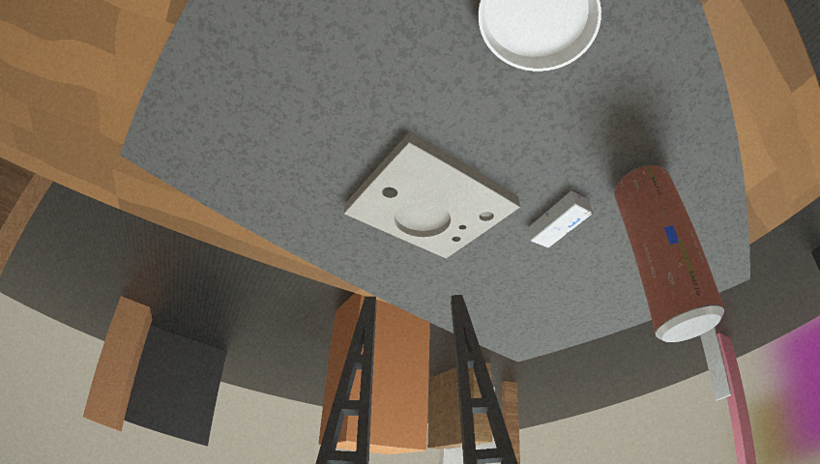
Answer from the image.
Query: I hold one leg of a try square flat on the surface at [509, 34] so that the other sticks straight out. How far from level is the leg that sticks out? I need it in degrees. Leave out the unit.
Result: 90
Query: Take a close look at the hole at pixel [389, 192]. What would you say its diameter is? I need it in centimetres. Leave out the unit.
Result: 1.2
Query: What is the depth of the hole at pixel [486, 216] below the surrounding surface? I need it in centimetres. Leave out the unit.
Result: 0.5
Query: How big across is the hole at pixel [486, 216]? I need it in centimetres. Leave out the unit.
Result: 1.3
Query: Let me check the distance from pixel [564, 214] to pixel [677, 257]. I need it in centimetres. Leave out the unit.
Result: 10.6
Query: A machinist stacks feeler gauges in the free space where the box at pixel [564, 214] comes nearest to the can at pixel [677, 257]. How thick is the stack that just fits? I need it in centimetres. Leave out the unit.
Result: 2.3
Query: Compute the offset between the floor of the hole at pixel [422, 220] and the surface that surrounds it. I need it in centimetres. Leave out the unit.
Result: 0.7
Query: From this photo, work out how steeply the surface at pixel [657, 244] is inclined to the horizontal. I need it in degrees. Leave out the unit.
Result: 90
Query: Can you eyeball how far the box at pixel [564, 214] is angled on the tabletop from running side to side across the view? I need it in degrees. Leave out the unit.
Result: 64
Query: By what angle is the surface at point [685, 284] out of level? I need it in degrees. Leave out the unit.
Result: 90
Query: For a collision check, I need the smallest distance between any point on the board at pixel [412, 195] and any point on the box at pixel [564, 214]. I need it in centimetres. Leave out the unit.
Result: 3.4
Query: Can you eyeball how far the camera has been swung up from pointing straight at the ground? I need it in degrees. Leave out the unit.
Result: 53
